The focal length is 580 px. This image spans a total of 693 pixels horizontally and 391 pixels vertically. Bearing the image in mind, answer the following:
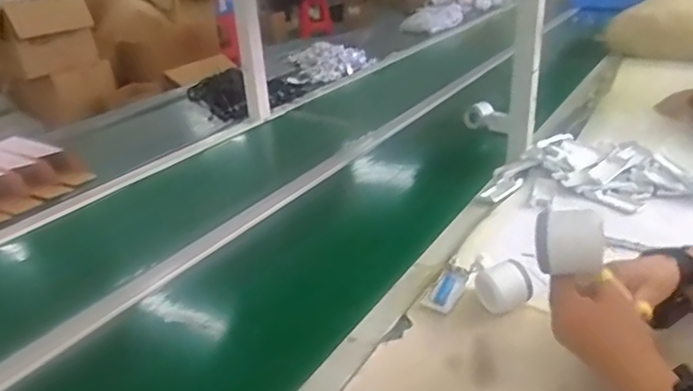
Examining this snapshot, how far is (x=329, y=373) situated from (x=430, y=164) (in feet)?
2.731

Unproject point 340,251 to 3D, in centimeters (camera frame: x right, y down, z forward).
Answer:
(-1.6, 14.8, 151.5)

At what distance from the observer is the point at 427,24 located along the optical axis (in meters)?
2.283

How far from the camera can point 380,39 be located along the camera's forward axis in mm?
2273

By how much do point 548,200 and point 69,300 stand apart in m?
1.149

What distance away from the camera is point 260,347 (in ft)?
4.967

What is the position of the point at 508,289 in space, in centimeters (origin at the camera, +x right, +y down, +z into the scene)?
(19.5, 11.4, 68.6)

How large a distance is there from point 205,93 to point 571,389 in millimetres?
1357

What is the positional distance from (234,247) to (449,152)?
592 mm

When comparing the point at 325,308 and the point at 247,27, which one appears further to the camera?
the point at 325,308

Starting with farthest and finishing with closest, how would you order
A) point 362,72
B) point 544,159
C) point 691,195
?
point 362,72, point 544,159, point 691,195

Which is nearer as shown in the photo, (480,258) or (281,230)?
(480,258)

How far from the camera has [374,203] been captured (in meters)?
1.475

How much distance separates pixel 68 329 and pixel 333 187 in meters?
0.822

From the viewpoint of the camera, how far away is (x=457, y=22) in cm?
241.0

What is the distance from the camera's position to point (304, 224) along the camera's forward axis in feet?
4.898

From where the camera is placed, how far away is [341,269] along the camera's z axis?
1.522 metres

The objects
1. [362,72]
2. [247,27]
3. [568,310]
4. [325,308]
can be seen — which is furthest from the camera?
[362,72]

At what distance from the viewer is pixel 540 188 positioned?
987 mm

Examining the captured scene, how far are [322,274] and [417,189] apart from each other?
34.1 cm

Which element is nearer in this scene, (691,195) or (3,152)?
(691,195)

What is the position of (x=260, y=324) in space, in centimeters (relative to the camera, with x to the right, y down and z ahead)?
(-22.5, 34.0, 151.4)

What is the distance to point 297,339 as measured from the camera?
5.026ft
